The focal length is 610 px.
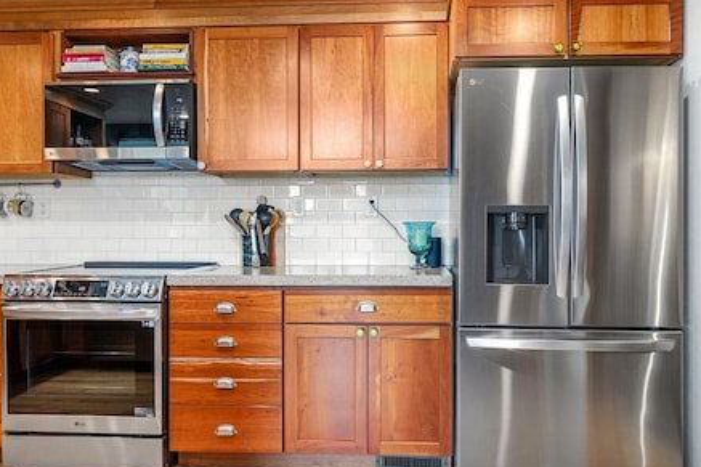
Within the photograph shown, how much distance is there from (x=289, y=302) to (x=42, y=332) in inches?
46.0

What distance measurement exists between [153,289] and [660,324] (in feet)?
7.24

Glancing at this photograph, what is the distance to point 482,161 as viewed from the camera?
252cm

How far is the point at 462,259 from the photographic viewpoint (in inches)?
99.6

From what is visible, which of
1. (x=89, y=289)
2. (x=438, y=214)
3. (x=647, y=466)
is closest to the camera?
(x=647, y=466)

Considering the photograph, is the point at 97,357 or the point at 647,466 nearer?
the point at 647,466

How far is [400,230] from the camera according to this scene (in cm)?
339

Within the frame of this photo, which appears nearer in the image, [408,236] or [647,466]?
[647,466]

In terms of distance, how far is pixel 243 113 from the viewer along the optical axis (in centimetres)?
315

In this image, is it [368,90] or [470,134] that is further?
[368,90]

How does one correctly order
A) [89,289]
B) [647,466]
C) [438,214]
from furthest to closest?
[438,214], [89,289], [647,466]

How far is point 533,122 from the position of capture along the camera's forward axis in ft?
8.16

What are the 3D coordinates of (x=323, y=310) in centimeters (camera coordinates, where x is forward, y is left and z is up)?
(277, 12, -35)

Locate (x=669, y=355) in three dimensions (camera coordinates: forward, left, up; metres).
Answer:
(2.40, -1.31, -0.50)

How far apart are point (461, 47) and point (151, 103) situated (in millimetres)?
1579

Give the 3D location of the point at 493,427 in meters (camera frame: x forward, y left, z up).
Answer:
(2.50, -0.60, -0.82)

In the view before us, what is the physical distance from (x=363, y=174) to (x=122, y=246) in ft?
4.77

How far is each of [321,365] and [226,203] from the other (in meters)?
1.22

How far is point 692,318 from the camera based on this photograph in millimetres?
2482

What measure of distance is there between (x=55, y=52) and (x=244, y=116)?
1033 millimetres

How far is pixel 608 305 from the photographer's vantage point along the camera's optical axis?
2.44m

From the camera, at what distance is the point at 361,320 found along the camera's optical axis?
2742mm

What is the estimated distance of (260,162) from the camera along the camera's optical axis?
3148mm
